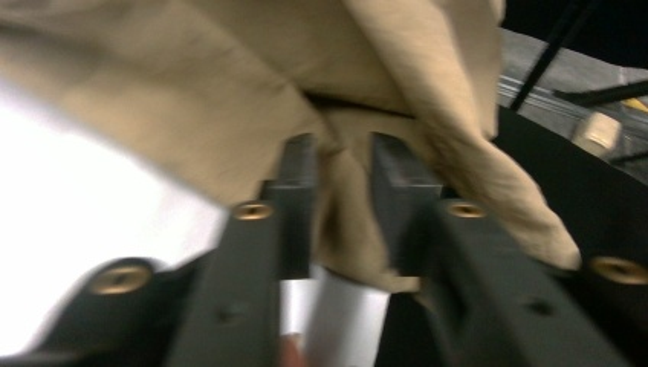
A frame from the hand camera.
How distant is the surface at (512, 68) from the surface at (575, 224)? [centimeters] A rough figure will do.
~102 cm
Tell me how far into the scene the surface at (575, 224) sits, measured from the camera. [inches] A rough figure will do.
~9 in
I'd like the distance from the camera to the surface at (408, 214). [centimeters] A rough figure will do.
~8 cm
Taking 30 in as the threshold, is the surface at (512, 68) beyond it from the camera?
yep
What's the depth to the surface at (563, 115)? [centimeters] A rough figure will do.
~104 cm
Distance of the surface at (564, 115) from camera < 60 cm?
nope
